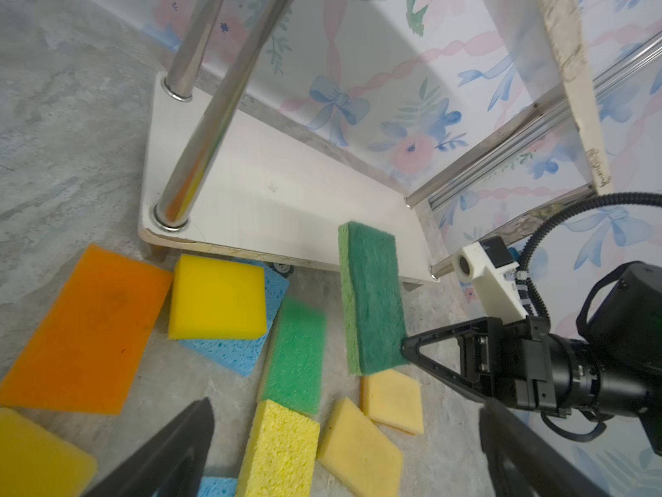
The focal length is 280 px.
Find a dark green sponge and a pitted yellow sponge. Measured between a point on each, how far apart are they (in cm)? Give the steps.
Dark green sponge: at (366, 245), depth ≈ 24.4 cm
Pitted yellow sponge: at (217, 307), depth ≈ 26.5 cm
Difference in the image plane ≈ 15.0 cm
Depth difference = 26.5 - 24.4 = 2.1 cm
Total distance = √(difference in the image plane² + depth difference²) = √(15.0² + 2.1²) = 15.1 cm
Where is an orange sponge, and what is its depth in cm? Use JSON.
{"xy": [74, 368], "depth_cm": 19.8}
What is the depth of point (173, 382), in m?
0.251
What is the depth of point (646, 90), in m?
0.636
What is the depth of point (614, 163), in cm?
65.7
